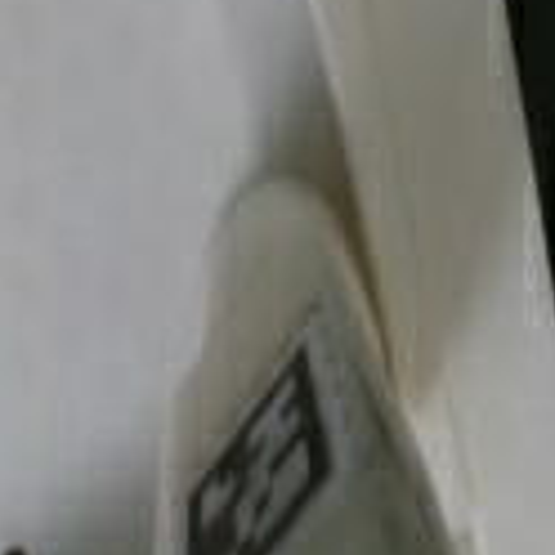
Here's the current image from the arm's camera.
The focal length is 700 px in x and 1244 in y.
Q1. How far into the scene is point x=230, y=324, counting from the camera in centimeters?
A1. 11.5 centimeters

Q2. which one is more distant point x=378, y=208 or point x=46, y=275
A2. point x=46, y=275

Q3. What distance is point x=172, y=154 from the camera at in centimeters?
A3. 13.5 centimeters

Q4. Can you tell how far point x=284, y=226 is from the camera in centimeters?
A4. 12.4 centimeters

